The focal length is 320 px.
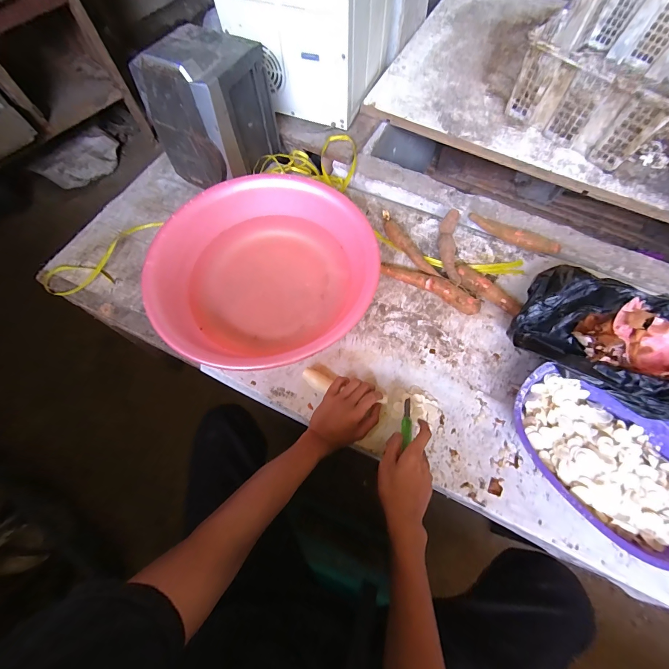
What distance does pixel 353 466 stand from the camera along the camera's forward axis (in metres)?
0.646

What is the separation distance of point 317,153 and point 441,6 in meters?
0.737

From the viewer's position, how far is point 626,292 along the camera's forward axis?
507 millimetres

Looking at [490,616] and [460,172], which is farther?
[460,172]

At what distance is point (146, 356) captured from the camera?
3.915 ft

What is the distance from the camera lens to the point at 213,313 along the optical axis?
62.8 cm

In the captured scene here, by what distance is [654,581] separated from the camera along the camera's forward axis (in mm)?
461

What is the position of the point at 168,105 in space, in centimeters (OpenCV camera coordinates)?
(-33.2, -45.9, 63.2)

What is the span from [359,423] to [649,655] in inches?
46.28

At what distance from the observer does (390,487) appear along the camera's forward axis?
42.7 cm

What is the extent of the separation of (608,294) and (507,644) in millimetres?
537

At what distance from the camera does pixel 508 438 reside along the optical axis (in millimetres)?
547

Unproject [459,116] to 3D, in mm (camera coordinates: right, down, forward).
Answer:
(322, -560, 811)

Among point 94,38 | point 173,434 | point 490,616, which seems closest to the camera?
point 490,616

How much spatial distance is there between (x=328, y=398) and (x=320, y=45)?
2.457 feet

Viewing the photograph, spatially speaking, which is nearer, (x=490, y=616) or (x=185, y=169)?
(x=490, y=616)

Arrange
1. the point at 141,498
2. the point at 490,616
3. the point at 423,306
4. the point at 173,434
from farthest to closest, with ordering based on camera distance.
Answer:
the point at 173,434 > the point at 141,498 > the point at 423,306 > the point at 490,616

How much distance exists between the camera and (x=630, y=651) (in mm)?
903

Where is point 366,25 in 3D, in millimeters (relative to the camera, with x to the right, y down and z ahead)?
(72, -695, 709)

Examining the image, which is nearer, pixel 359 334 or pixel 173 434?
pixel 359 334

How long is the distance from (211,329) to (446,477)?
1.640 feet

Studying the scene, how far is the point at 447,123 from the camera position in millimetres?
800

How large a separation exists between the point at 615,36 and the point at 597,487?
1.199 m
